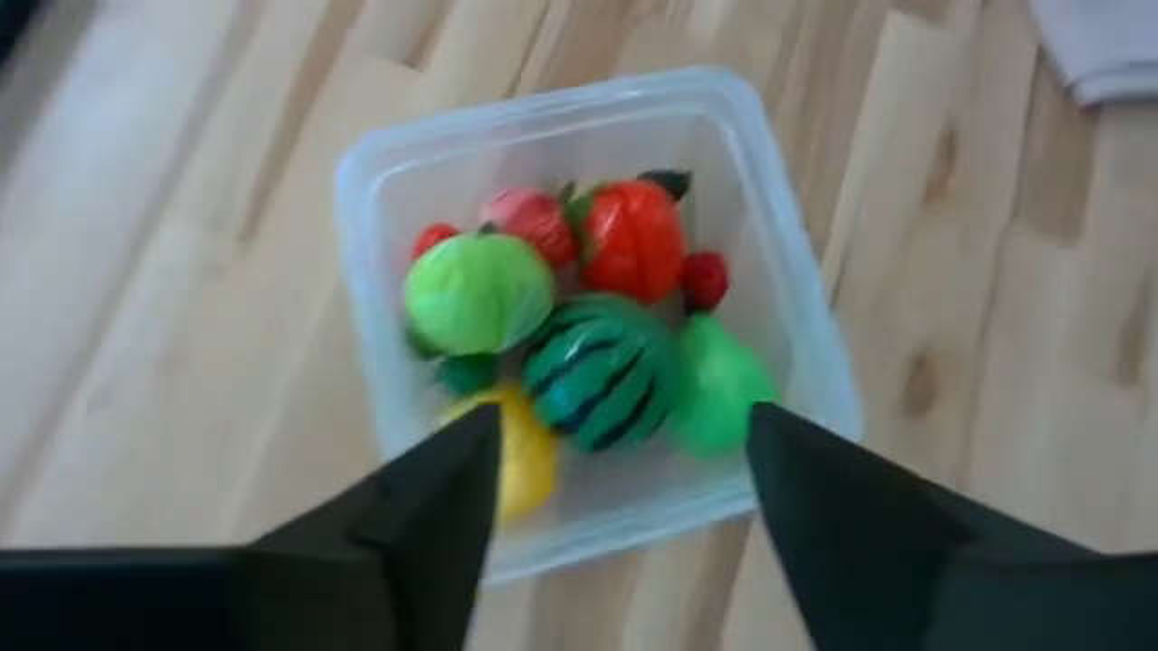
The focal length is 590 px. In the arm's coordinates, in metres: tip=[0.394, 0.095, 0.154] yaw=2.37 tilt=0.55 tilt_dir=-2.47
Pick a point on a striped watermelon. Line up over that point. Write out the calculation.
Striped watermelon: pixel (597, 362)
Going straight down, the gripper lands at: (589, 441)
Gap right in the image ≈ 0.003 m
Gap up in the image ≈ 0.028 m
Image right, in the arm's axes = (cos(yaw), sin(yaw)) = (cos(2.37), sin(2.37)) = (-0.717, 0.697)
Image up, in the arm's axes = (-sin(yaw), cos(yaw)) = (-0.697, -0.717)
Move = gap right × image right + gap up × image up = 0.003 × (-0.717, 0.697) + 0.028 × (-0.697, -0.717) = (-0.022, -0.018) m
Target = tip + move = (0.394, 0.095) + (-0.022, -0.018) = (0.372, 0.077) m
Length of the move = √((-0.022)² + (-0.018)²) = 0.028 m
Lined up already (within 0.02 m)? 0.028 ≥ 0.02, so no
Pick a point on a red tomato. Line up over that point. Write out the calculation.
Red tomato: pixel (630, 239)
Going straight down, the gripper lands at: (589, 441)
Gap right in the image ≈ 0.017 m
Gap up in the image ≈ 0.079 m
Image right, in the arm's axes = (cos(yaw), sin(yaw)) = (cos(2.37), sin(2.37)) = (-0.717, 0.697)
Image up, in the arm's axes = (-sin(yaw), cos(yaw)) = (-0.697, -0.717)
Move = gap right × image right + gap up × image up = 0.017 × (-0.717, 0.697) + 0.079 × (-0.697, -0.717) = (-0.067, -0.045) m
Target = tip + move = (0.394, 0.095) + (-0.067, -0.045) = (0.327, 0.050) m
Length of the move = √((-0.067)² + (-0.045)²) = 0.081 m
Lined up already (within 0.02 m)? 0.081 ≥ 0.02, so no
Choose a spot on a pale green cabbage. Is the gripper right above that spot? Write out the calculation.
Pale green cabbage: pixel (478, 295)
Going straight down, the gripper lands at: (589, 441)
Gap right in the image ≈ -0.040 m
Gap up in the image ≈ 0.050 m
Image right, in the arm's axes = (cos(yaw), sin(yaw)) = (cos(2.37), sin(2.37)) = (-0.717, 0.697)
Image up, in the arm's axes = (-sin(yaw), cos(yaw)) = (-0.697, -0.717)
Move = gap right × image right + gap up × image up = -0.040 × (-0.717, 0.697) + 0.050 × (-0.697, -0.717) = (-0.006, -0.064) m
Target = tip + move = (0.394, 0.095) + (-0.006, -0.064) = (0.388, 0.031) m
Length of the move = √((-0.006)² + (-0.064)²) = 0.064 m
Lined up (within 0.02 m)? 0.064 ≥ 0.02, so no
